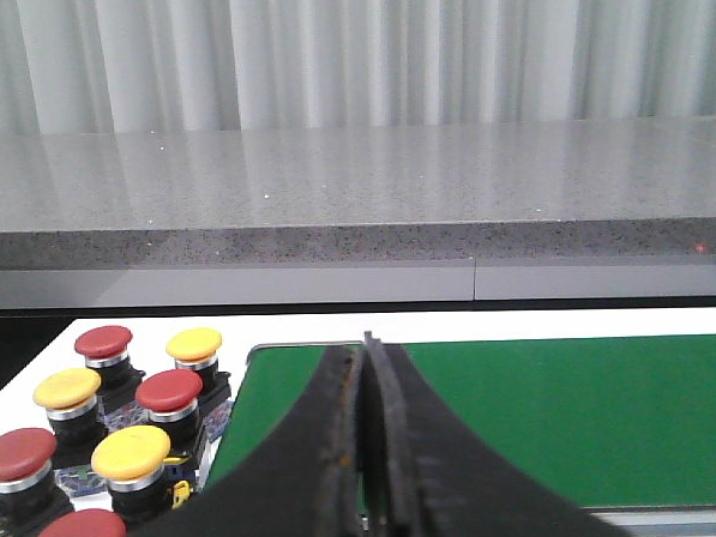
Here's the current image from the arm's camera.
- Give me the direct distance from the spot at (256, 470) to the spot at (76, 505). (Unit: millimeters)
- roughly 370 millimetres
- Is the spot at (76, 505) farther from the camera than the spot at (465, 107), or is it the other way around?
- the spot at (465, 107)
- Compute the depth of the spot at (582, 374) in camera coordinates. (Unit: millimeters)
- roughly 367 millimetres
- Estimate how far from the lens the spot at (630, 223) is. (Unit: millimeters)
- roughly 563 millimetres
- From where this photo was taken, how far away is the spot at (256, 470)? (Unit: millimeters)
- roughly 70 millimetres
